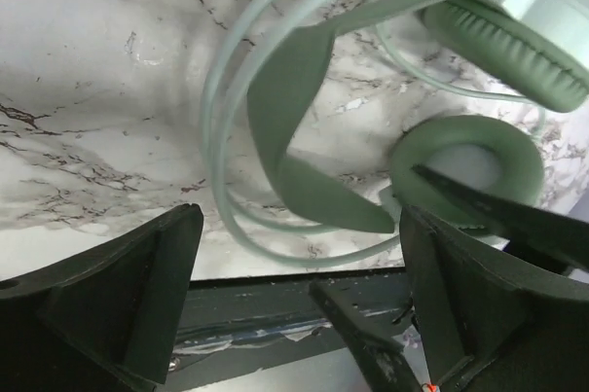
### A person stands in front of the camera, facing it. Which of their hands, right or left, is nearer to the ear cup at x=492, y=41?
left

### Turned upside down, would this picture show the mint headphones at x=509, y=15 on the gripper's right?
no

